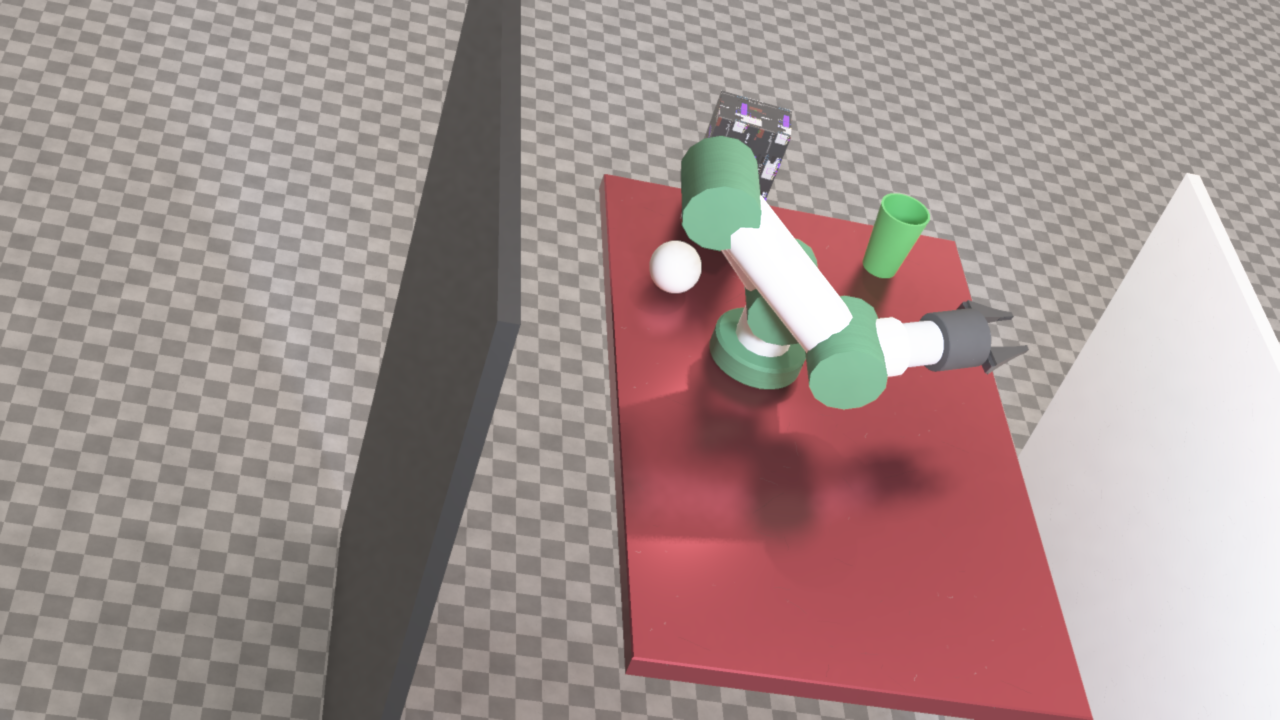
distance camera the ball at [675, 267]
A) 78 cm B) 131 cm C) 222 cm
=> C
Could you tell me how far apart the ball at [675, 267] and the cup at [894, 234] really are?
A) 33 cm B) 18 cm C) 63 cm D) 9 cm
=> A
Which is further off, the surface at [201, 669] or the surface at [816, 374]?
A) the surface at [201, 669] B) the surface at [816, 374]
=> A
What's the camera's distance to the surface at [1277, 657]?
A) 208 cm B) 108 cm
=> A
